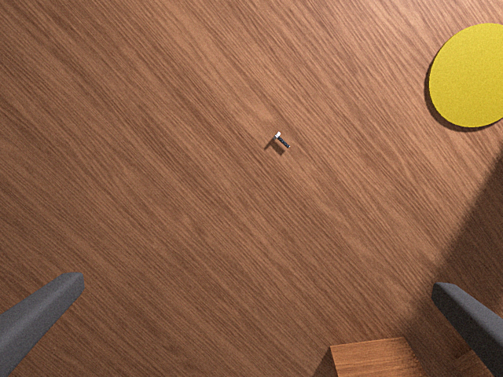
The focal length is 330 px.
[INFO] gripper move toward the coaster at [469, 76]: Right by 21.0 centimeters, up by 7.0 centimeters, forward by 27.9 centimeters
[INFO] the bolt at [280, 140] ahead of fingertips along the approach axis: 27.7 centimeters
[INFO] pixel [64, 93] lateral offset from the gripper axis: Left by 20.7 centimeters
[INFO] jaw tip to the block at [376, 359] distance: 37.9 centimeters
